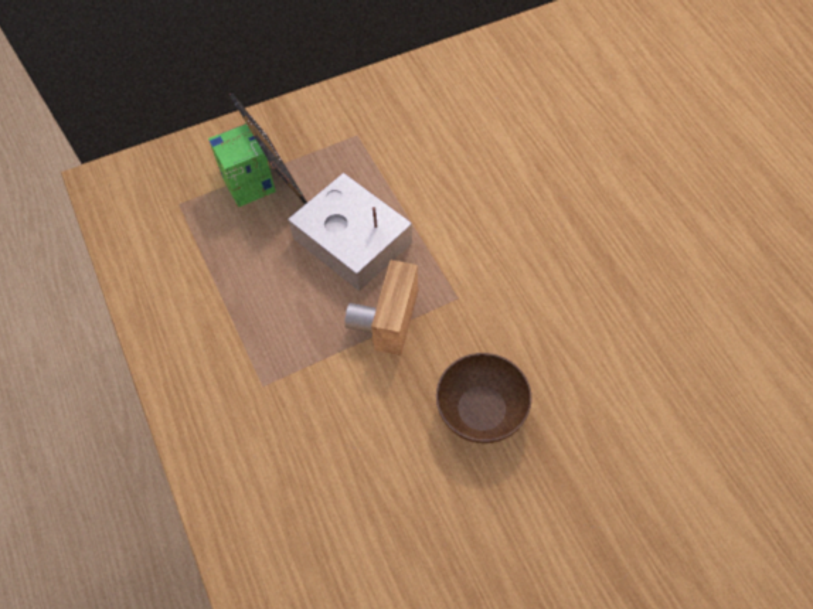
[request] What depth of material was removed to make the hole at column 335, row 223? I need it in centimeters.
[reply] 0.8 cm
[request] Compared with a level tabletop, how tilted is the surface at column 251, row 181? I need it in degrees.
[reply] 90 degrees
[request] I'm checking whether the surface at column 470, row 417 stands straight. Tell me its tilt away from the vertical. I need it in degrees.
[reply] 88 degrees
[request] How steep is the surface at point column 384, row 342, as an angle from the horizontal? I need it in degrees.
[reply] 90 degrees
